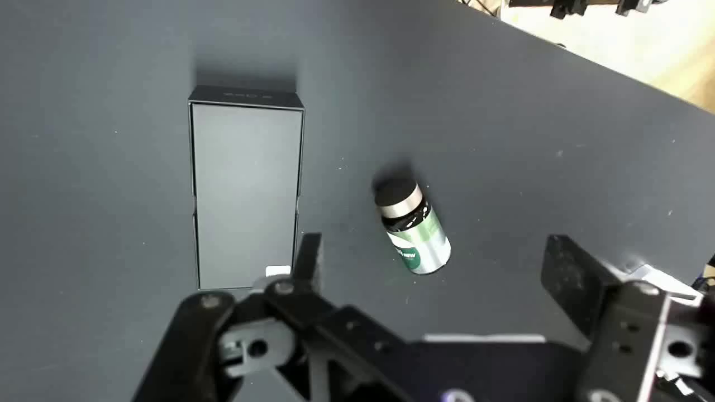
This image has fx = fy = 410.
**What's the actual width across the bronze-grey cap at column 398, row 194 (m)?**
approx. 0.053 m

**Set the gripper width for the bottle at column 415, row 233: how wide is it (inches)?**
approx. 2.5 in

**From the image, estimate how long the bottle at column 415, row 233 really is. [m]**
approx. 0.128 m

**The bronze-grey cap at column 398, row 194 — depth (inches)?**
approx. 19.2 in

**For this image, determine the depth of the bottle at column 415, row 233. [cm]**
approx. 49.4 cm

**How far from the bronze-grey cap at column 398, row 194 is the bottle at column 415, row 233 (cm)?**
approx. 5.2 cm

